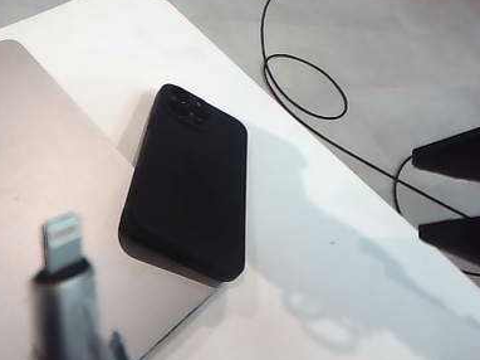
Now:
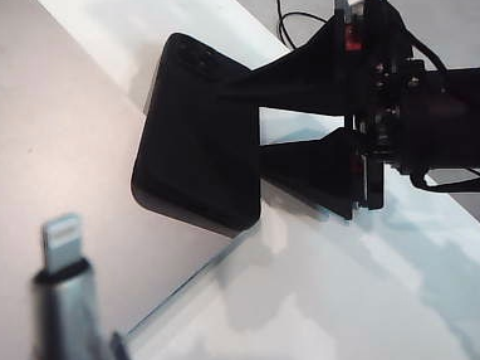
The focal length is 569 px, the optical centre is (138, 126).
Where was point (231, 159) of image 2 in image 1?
[215, 207]
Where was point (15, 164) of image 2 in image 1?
[2, 213]
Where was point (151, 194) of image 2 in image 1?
[137, 243]
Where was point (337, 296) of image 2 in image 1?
[320, 345]
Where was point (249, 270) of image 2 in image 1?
[233, 319]
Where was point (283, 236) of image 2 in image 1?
[266, 284]
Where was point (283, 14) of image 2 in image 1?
[267, 56]
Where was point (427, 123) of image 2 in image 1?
moved
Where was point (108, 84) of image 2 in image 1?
[95, 133]
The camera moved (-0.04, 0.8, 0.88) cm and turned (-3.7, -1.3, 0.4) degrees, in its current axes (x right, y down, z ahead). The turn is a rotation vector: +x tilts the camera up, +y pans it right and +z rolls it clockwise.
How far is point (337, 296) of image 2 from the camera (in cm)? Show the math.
In image 1: (320, 345)
Lens distortion: small
Without the rotation = (320, 345) rotated by (3.7, 1.3, -0.4) degrees = (331, 304)
Shift in y = 304 - 296 = 8 px, too small to triangulate
Depth by eye ≈ 35.6 cm
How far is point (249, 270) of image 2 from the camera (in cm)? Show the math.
In image 1: (233, 319)
Lens distortion: small
Without the rotation = (233, 319) rotated by (3.7, 1.3, -0.4) degrees = (246, 279)
Shift in y = 279 - 270 = 9 px, too small to triangulate
Depth by eye ≈ 34.8 cm
